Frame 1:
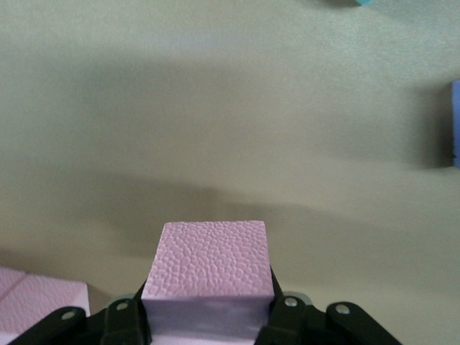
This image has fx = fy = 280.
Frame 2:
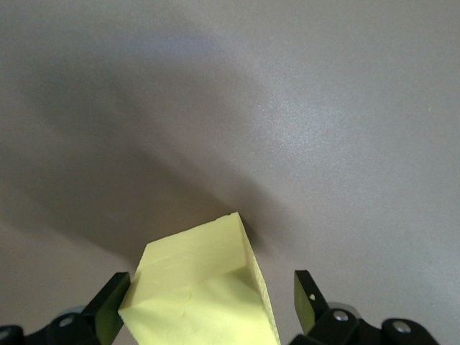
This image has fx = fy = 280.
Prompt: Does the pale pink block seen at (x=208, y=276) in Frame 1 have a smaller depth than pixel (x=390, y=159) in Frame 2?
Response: Yes

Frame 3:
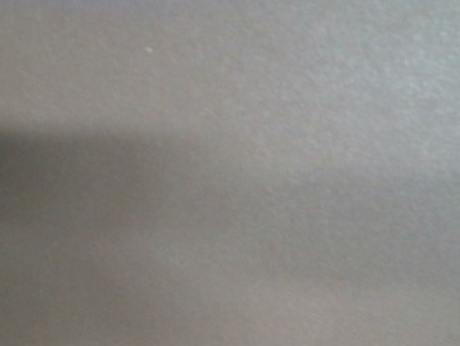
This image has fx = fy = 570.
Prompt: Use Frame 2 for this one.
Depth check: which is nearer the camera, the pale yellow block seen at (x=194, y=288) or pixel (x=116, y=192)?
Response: pale yellow block seen at (x=194, y=288)

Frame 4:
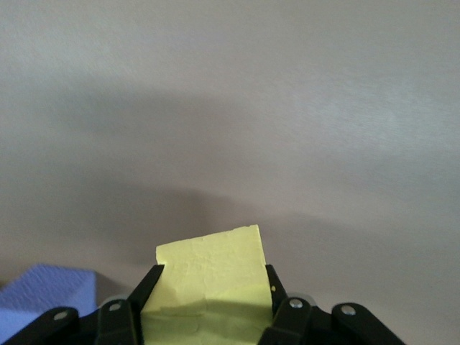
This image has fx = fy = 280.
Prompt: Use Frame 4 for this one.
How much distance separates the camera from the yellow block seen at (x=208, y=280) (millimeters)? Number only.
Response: 132

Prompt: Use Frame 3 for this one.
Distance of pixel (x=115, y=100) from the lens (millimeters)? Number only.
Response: 156

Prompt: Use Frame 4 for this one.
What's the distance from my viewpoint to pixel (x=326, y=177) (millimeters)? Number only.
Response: 234

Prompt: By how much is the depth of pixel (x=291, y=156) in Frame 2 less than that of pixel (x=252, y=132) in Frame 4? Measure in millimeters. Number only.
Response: 59

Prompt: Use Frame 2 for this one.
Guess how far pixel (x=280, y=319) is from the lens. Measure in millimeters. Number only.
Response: 202

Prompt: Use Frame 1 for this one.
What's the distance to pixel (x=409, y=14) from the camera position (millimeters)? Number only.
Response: 168

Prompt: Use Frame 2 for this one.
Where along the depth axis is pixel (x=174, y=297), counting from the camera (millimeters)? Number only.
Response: 121

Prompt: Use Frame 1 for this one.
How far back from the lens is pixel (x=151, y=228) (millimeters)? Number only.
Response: 238

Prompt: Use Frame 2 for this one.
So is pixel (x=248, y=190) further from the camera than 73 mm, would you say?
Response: Yes

